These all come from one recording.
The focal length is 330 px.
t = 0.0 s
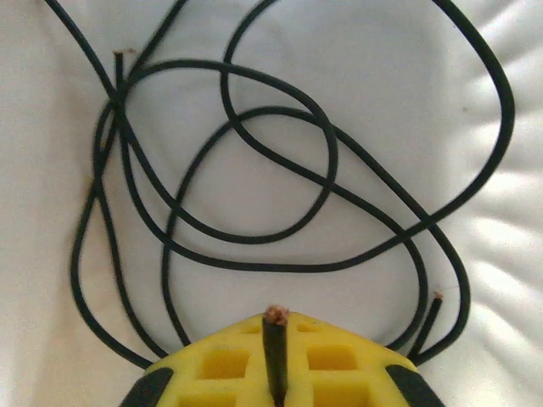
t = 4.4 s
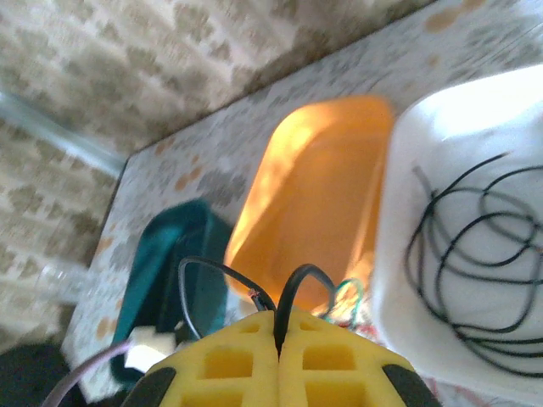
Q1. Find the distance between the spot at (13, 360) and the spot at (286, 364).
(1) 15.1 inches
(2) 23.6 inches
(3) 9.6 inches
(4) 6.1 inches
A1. (3)

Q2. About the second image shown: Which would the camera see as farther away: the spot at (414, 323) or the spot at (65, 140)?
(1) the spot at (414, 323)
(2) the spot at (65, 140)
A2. (2)

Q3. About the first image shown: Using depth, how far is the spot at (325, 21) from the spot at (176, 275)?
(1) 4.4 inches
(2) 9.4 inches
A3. (1)

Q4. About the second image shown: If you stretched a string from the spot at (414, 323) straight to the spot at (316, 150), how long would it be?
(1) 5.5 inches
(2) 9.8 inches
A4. (2)

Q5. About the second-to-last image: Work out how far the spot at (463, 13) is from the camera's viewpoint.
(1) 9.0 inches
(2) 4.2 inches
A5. (2)

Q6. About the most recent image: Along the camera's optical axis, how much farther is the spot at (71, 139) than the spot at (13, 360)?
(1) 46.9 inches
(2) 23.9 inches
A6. (2)

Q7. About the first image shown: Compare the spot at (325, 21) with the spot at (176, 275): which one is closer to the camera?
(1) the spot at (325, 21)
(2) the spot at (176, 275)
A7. (1)

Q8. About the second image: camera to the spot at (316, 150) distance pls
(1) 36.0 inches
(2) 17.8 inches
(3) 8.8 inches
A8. (2)

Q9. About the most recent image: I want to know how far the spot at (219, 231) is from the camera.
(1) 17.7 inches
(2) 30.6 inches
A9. (1)

